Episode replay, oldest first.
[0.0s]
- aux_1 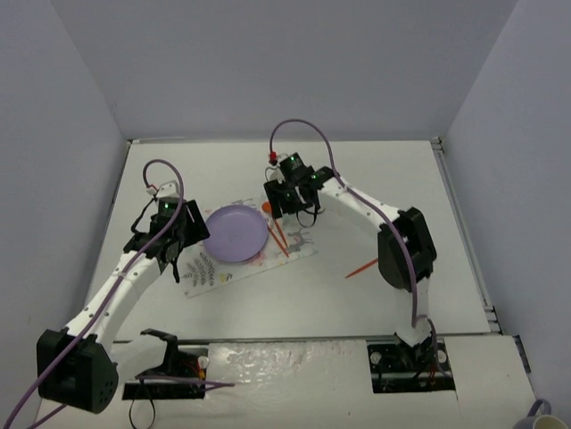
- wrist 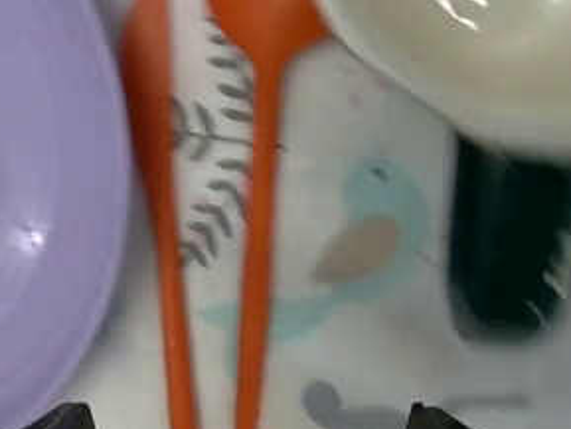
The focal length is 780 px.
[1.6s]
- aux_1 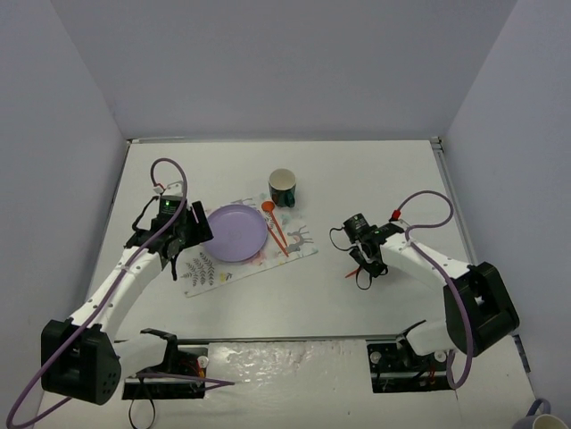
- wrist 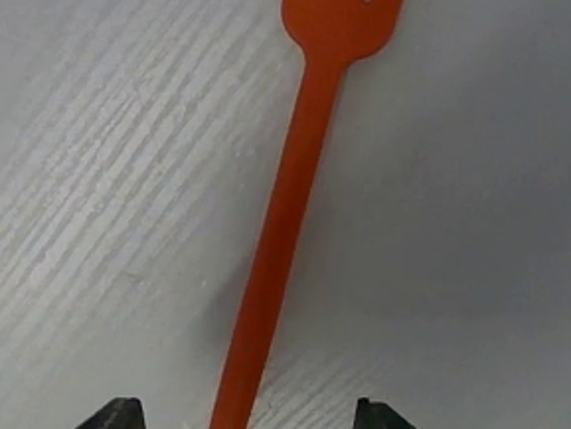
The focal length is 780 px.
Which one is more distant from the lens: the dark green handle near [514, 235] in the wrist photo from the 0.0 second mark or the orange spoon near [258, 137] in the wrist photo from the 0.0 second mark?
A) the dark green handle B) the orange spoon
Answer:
B)
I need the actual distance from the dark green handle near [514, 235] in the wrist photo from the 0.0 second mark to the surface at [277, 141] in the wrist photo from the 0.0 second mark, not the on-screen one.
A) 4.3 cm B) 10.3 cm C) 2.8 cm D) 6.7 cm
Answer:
B)
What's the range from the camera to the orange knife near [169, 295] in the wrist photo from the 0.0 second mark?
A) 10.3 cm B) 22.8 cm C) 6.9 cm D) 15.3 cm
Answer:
B)
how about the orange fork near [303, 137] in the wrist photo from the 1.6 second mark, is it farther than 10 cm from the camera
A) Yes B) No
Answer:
A)
